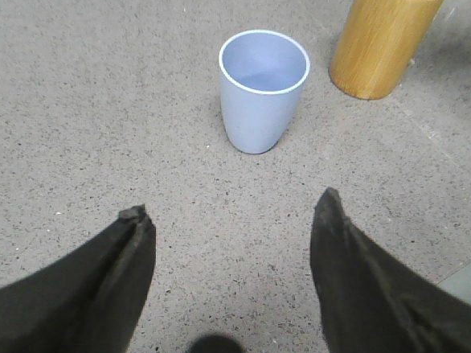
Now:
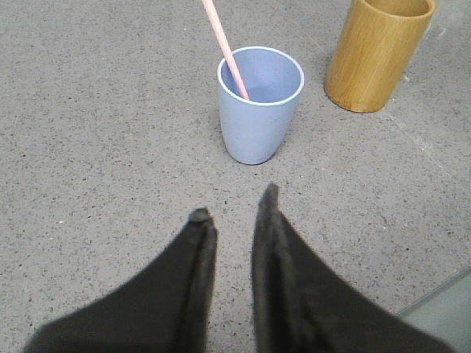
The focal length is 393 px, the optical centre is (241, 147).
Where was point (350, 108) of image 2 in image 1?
[355, 95]
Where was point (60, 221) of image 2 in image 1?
[58, 212]
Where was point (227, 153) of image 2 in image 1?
[228, 142]
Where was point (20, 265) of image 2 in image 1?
[17, 258]
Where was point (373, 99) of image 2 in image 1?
[380, 85]
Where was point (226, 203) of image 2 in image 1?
[227, 193]
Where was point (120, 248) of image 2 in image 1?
hidden
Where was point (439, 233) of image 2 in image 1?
[445, 225]
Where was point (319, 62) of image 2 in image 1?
[324, 45]
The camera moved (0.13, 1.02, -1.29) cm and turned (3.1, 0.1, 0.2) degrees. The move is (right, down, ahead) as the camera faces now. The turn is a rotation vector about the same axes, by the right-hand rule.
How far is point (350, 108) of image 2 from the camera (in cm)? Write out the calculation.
Same point in image 1: (355, 95)
Lens distortion: small
Corrected for the turn = (355, 95) rotated by (-3.1, -0.1, -0.2) degrees = (353, 116)
Shift in y = 116 - 108 = 8 px, too small to triangulate
Depth ≈ 48.1 cm
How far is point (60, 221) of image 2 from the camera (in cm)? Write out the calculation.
Same point in image 1: (58, 212)
Lens distortion: small
Corrected for the turn = (58, 212) rotated by (-3.1, -0.1, -0.2) degrees = (55, 235)
Shift in y = 235 - 221 = 14 px
Pixels from centre = 235 - 147 = 88 px
Depth = (focal length * move down - pixels from centre * move ahead) / shift = (393 * 1.02 - 88 * (-1.29)) / 14 = (400.86 - (-113.52)) / 14 = 514.38 / 14 = 36.7 cm
